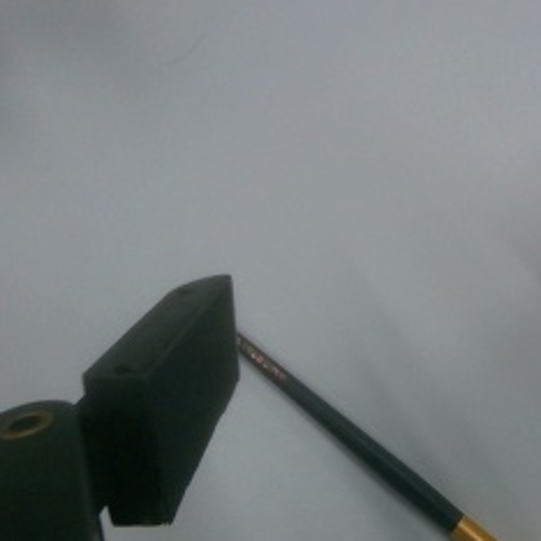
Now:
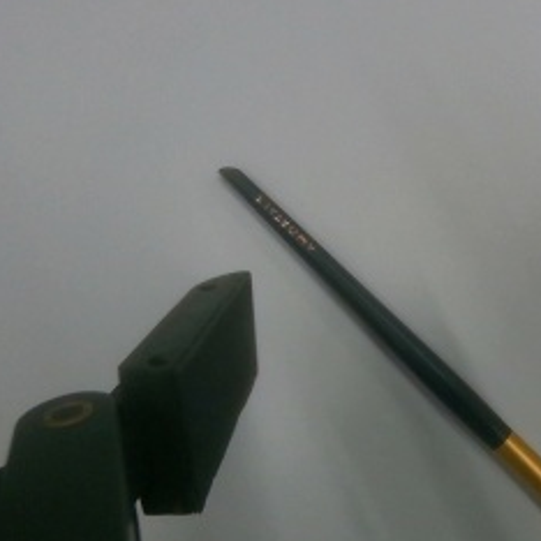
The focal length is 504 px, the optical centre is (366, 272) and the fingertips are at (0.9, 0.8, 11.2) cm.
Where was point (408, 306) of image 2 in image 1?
[371, 421]
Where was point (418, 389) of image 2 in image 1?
[382, 486]
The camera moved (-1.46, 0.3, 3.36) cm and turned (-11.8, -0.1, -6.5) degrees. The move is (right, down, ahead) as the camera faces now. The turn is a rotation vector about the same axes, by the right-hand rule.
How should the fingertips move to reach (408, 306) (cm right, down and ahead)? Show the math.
In image 1: (371, 421)
Lens distortion: small
Without the rotation = (371, 421) rotated by (11.8, 0.1, 6.5) degrees = (361, 313)
Parallax in x = 361 - 408 = -47 px
Pixels from centre = 361 - 366 = -5 px
Depth = (focal length × move right - pixels from centre × move ahead) / parallax = (504 × (-1.46) - (-5) × 3.36) / (-47) = (-735.84 - (-16.8)) / (-47) = -719.04 / (-47) = 15.3 cm
Right of the camera = (x - centre x) × depth / focal length = (408 - 366) × 15.3 / 504 = 1.3 cm
Down from the camera = (y - centre y) × depth / focal length = (306 - 272) × 15.3 / 504 = 1.0 cm
Offset = (right, down, depth) - fingertips = (1.3, 1.0, 15.3) - (0.9, 0.8, 11.2) = (0.4, 0.2, 4.1) cm
If I closed now, would that point be between the fingertips? no
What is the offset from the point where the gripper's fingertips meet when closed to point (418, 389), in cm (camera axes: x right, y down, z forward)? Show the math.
In image 1: (382, 486)
Lens distortion: small
Without the rotation = (382, 486) rotated by (11.8, 0.1, 6.5) degrees = (365, 372)
Parallax in x = 365 - 418 = -53 px
Pixels from centre = 365 - 366 = -1 px
Depth = (focal length × move right - pixels from centre × move ahead) / parallax = (504 × (-1.46) - (-1) × 3.36) / (-53) = (-735.84 - (-3.36)) / (-53) = -732.48 / (-53) = 13.8 cm
Right of the camera = (x - centre x) × depth / focal length = (418 - 366) × 13.8 / 504 = 1.4 cm
Down from the camera = (y - centre y) × depth / focal length = (389 - 272) × 13.8 / 504 = 3.2 cm
Offset = (right, down, depth) - fingertips = (1.4, 3.2, 13.8) - (0.9, 0.8, 11.2) = (0.5, 2.4, 2.6) cm
If I closed now, would that point be between the fingertips? no
